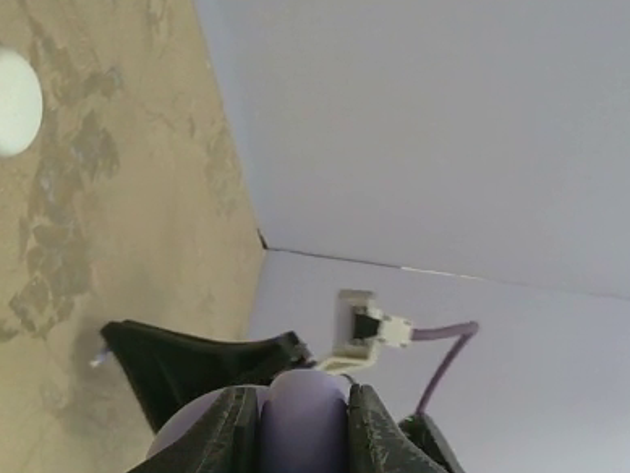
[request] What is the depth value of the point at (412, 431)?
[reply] Approximately 15 in.
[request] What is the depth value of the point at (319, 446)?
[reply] Approximately 5 in.
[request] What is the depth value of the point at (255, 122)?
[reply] Approximately 29 in.
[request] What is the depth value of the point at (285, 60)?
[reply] Approximately 25 in.
